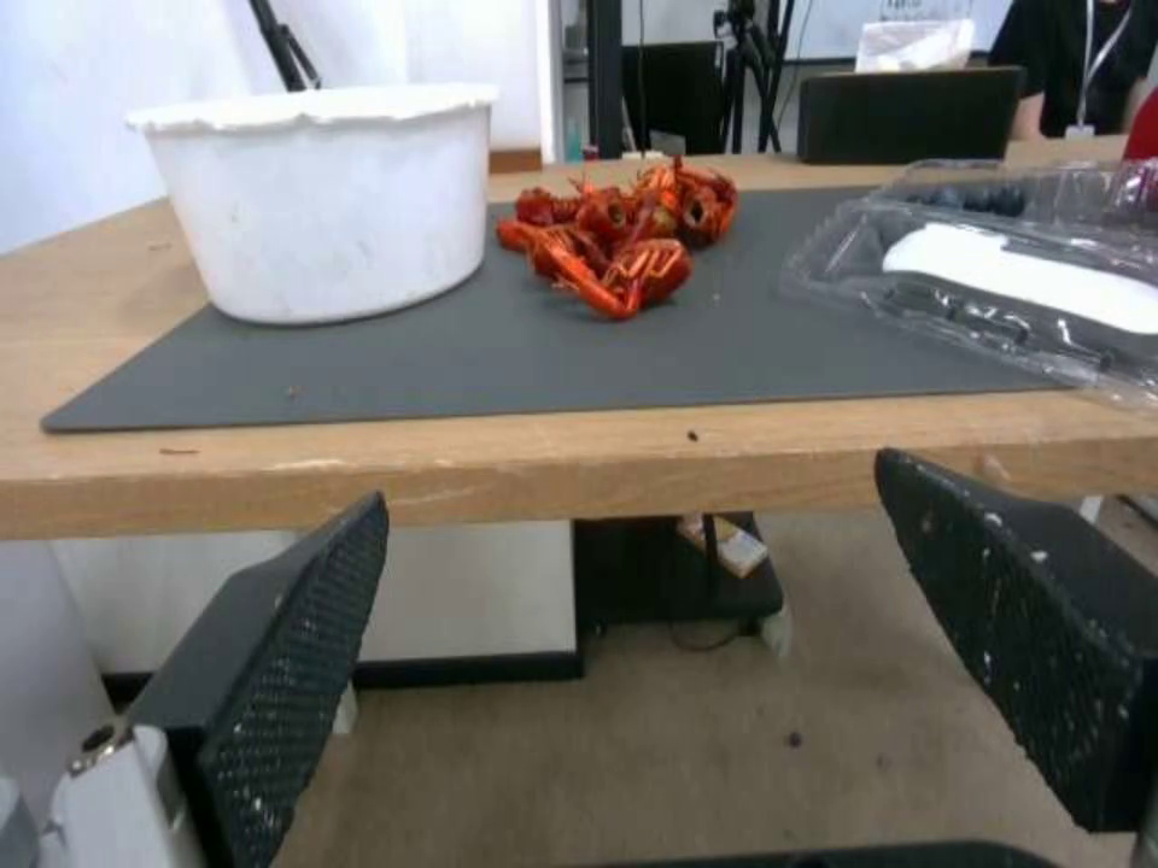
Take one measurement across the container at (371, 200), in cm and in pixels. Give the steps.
True size ~ 18.3 cm
Endpoints: (179, 220), (486, 189)
Size in the image = sqrt((486 - 179)**2 + (220 - 189)**2) = 309 px
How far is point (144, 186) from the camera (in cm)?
81.3
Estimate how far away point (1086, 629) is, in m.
0.07
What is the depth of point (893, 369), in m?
0.27
